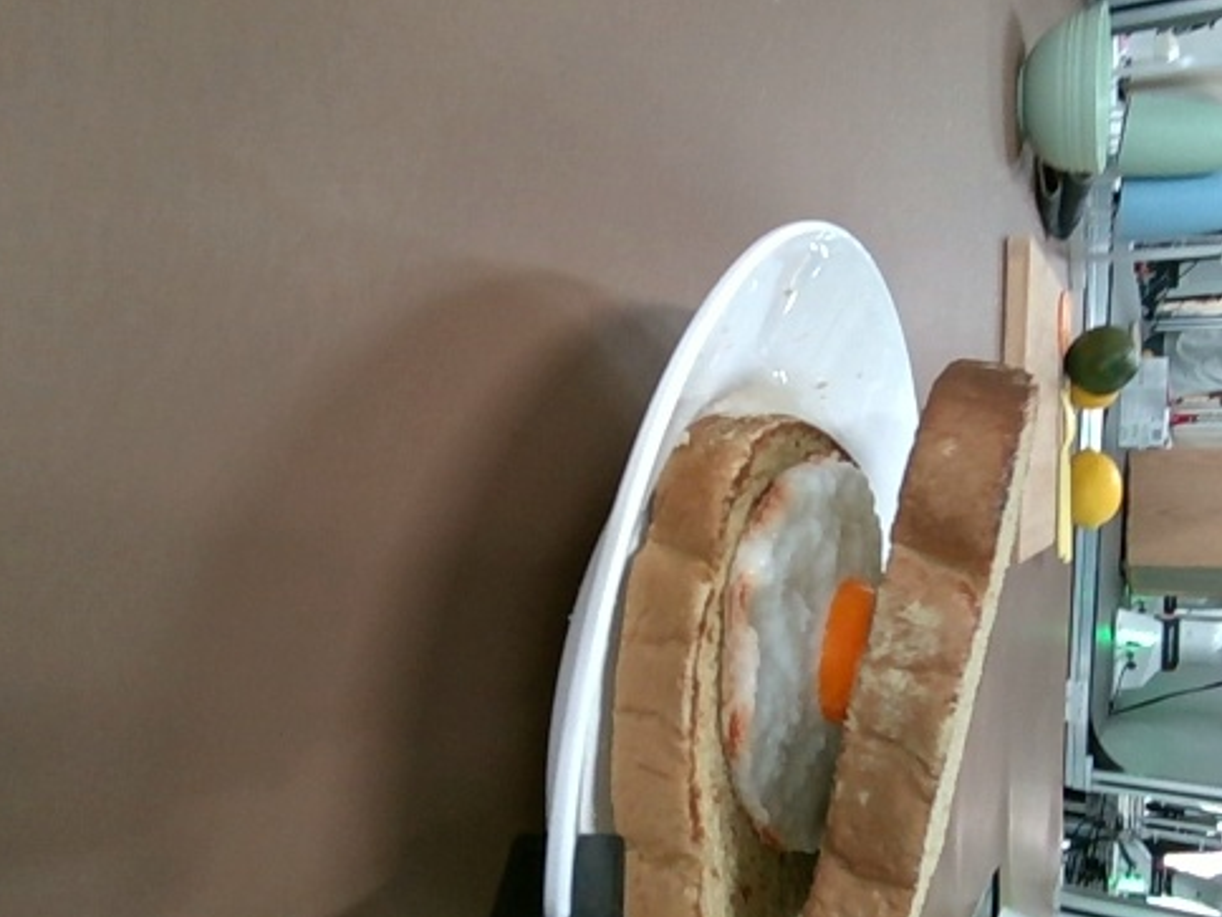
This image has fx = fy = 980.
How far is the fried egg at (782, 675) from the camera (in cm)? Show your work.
Real size ≈ 8.2 cm
Opposite edges: (750, 819), (831, 456)
Apparent size = √((831 - 750)² + (819 - 456)²) = 372 px
Depth = focal length · real size / apparent size = 980 · 8.2 / 372 = 21.6 cm
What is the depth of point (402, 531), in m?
0.160
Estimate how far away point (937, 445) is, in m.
0.179
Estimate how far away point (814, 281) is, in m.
0.218
